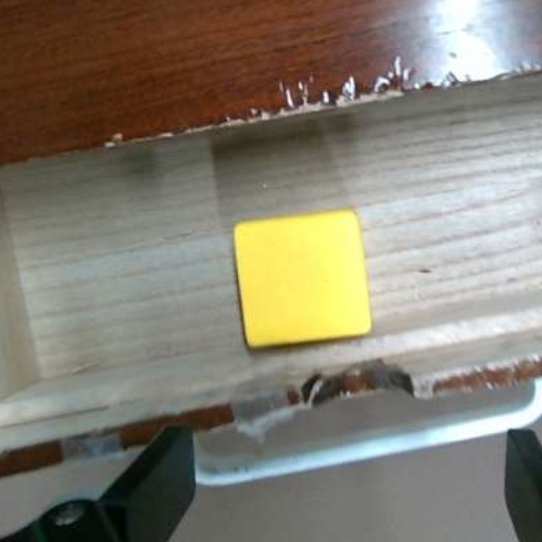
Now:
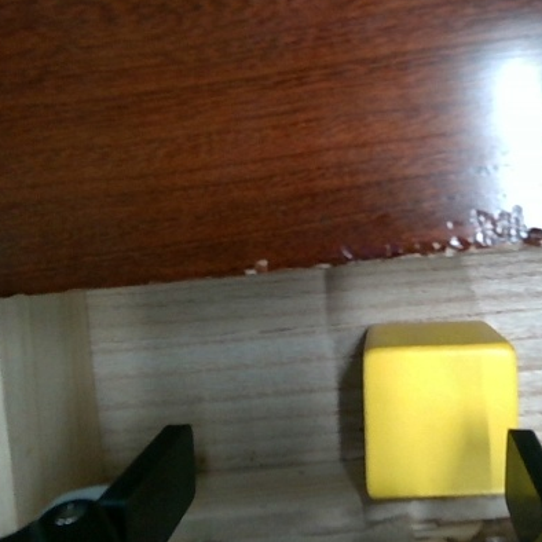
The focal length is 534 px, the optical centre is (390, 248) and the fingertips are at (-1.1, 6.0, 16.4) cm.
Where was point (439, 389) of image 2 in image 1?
[297, 250]
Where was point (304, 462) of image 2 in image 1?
[213, 347]
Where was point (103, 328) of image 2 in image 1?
[26, 247]
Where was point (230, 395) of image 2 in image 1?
[144, 295]
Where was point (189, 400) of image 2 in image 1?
[109, 304]
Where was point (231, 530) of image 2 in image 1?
[142, 392]
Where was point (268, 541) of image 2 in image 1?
[170, 391]
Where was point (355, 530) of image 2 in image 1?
[242, 376]
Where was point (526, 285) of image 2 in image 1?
[389, 179]
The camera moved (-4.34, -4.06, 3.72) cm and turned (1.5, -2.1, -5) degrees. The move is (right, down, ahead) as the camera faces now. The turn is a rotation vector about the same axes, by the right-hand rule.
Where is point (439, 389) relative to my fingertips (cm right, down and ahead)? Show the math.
Same point in image 1: (297, 250)
Lens distortion: small
With the camera's turn undone = (297, 250) rotated by (-1.5, 2.1, 5) degrees = (317, 257)
Disparity in y = 257 - 389 = -132 px
Pixels from centre = 257 - 248 = 9 px
Depth = (focal length * move down - pixels from centre * move ahead) / disparity = (534 * (-4.06) - 9 * 3.72) / (-132) = (-2168.04 - 33.48) / (-132) = -2201.52 / (-132) = 16.7 cm
Right of the camera = (x - centre x) * depth / focal length = (439 - 390) * 16.7 / 534 = 1.5 cm
Down from the camera = (y - centre y) * depth / focal length = (389 - 248) * 16.7 / 534 = 4.4 cm
From the fingertips = (right, down, depth) - fingertips = (1.5, 4.4, 16.7) - (-1.1, 6.0, 16.4) = (2.6, -1.6, 0.3) cm
Between the fingers? maybe
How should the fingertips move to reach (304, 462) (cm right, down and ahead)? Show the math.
Same point in image 1: (213, 347)
Lens distortion: small
With the camera's turn undone = (213, 347) rotated by (-1.5, 2.1, 5) degrees = (225, 345)
Disparity in y = 345 - 462 = -117 px
Pixels from centre = 345 - 248 = 97 px
Depth = (focal length * move down - pixels from centre * move ahead) / disparity = (534 * (-4.06) - 97 * 3.72) / (-117) = (-2168.04 - 360.84) / (-117) = -2528.88 / (-117) = 21.6 cm
Right of the camera = (x - centre x) * depth / focal length = (304 - 390) * 21.6 / 534 = -3.5 cm
Down from the camera = (y - centre y) * depth / focal length = (462 - 248) * 21.6 / 534 = 8.7 cm
From the fingertips = (right, down, depth) - fingertips = (-3.5, 8.7, 21.6) - (-1.1, 6.0, 16.4) = (-2.4, 2.7, 5.2) cm
Between the fingers? no
